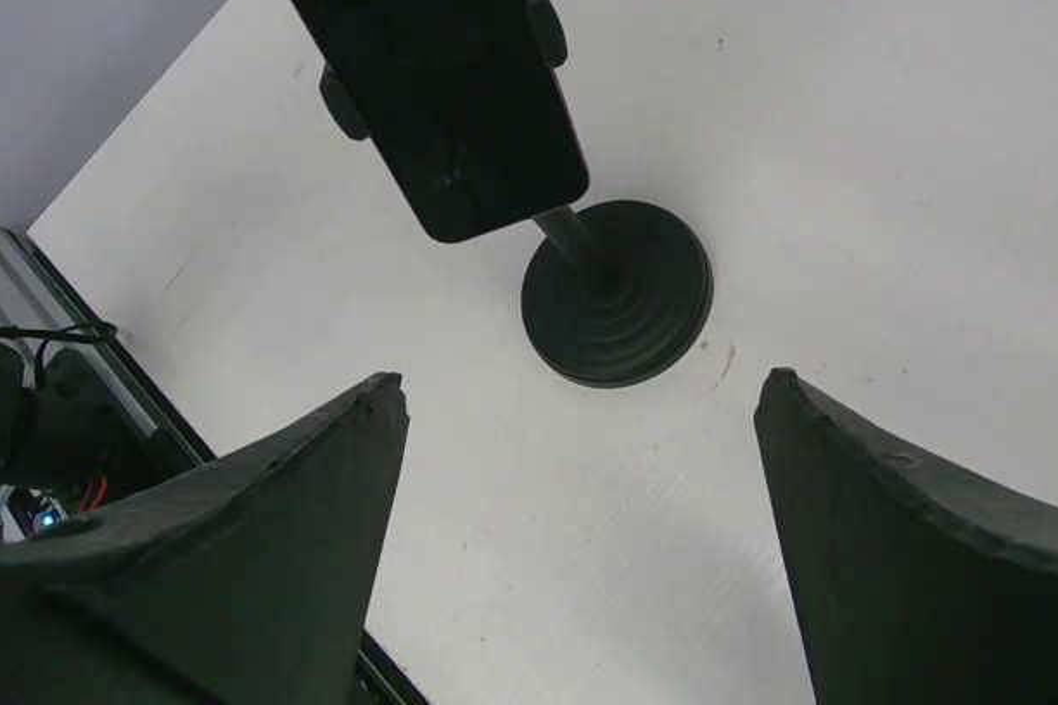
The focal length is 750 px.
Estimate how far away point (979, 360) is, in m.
0.35
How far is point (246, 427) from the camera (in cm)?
49.2
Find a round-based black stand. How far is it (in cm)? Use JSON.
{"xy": [619, 277], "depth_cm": 41.5}
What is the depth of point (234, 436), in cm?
49.3
